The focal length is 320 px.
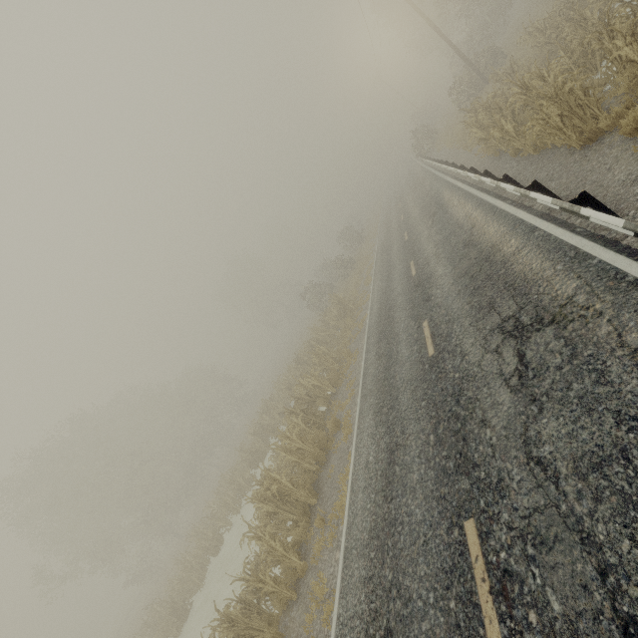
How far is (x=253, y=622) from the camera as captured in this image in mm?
8070

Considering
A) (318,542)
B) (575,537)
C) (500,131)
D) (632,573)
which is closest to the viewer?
(632,573)

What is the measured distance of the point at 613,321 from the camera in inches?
166

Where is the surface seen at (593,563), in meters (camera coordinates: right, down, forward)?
(2.56, 2.28, 2.97)

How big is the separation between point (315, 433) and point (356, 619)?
656 centimetres

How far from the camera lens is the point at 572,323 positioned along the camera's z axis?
477cm

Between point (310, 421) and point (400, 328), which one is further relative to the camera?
point (310, 421)

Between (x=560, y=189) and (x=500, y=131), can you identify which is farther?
(x=500, y=131)

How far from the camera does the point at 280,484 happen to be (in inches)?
380

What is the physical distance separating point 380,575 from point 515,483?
116 inches

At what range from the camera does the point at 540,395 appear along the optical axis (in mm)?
4520

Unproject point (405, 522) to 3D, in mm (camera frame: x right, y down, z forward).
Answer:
(1486, 3512, 5496)

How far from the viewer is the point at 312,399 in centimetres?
1551

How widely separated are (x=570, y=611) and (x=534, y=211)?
306 inches

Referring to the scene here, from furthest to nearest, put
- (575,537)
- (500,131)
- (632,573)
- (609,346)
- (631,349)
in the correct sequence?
(500,131)
(609,346)
(631,349)
(575,537)
(632,573)

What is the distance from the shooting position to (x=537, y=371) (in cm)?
481

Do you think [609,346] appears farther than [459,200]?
No

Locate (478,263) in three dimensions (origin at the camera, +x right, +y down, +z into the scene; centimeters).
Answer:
(429, -148, 855)
